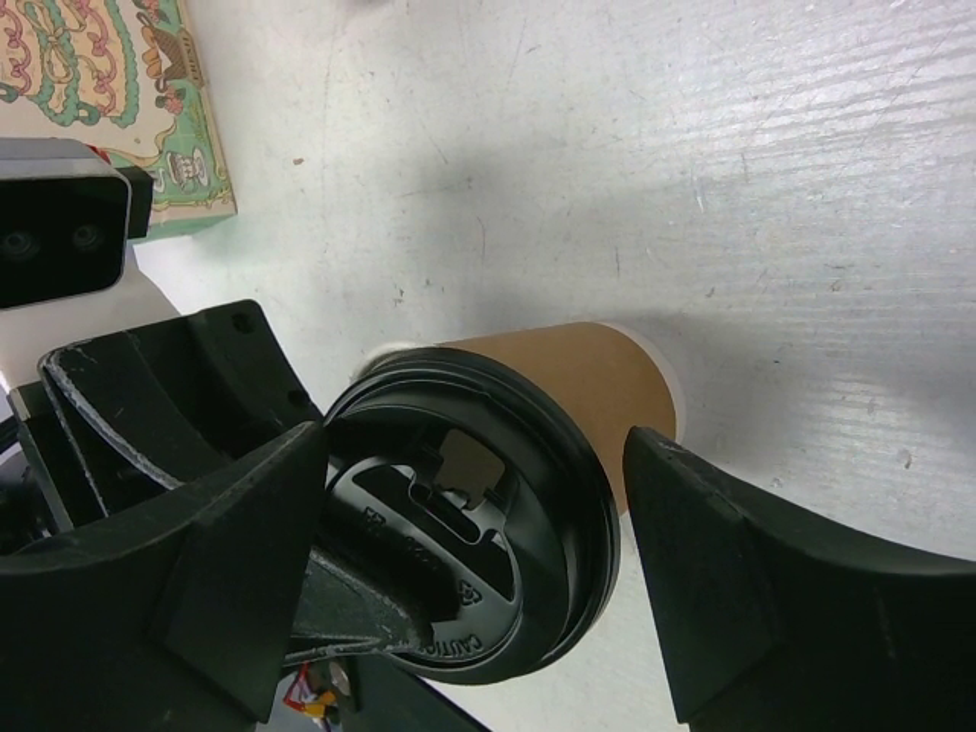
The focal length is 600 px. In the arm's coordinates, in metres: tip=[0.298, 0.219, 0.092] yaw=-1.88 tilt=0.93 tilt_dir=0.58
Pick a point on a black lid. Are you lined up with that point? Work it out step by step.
Black lid: at (462, 468)
Where the gripper would land, going straight down: (472, 439)
Offset right in the image ≈ 0.006 m
Offset up in the image ≈ -0.002 m
Image right, in the arm's axes = (cos(yaw), sin(yaw)) = (cos(-1.88), sin(-1.88)) = (-0.304, -0.953)
Image up, in the arm's axes = (-sin(yaw), cos(yaw)) = (0.953, -0.304)
Move = offset right × image right + offset up × image up = 0.006 × (-0.304, -0.953) + (-0.002) × (0.953, -0.304) = (-0.004, -0.005) m
Target = tip + move = (0.298, 0.219) + (-0.004, -0.005) = (0.294, 0.214) m
Distance to move = √((-0.004)² + (-0.005)²) = 0.006 m
Lined up (within 0.02 m)? 0.006 < 0.02, so yes
